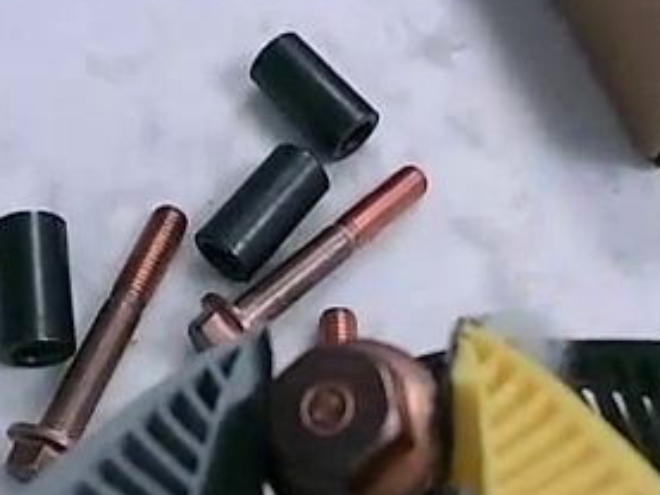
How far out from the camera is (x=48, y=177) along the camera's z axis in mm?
280

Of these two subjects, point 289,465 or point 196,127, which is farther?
point 196,127

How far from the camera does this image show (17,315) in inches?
9.79

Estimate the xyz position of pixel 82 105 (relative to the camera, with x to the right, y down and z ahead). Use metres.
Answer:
(-0.066, -0.038, 0.289)

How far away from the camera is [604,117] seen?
30.1 centimetres

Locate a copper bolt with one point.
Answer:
[353,439]

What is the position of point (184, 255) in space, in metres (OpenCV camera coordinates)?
(-0.037, 0.002, 0.274)

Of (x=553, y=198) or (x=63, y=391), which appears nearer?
(x=63, y=391)

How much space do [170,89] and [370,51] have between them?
57 millimetres

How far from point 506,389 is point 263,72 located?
18.3cm

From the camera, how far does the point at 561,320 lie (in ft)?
0.901

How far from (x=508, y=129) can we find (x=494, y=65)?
0.85 inches

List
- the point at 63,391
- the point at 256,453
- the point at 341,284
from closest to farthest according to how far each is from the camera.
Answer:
the point at 256,453 → the point at 63,391 → the point at 341,284

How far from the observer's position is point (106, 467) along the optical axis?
107 millimetres

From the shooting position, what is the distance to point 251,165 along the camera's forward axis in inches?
11.24

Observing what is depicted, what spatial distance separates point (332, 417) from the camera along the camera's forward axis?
0.396 feet

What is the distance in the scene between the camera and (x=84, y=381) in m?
0.248

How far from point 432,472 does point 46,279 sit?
15.6cm
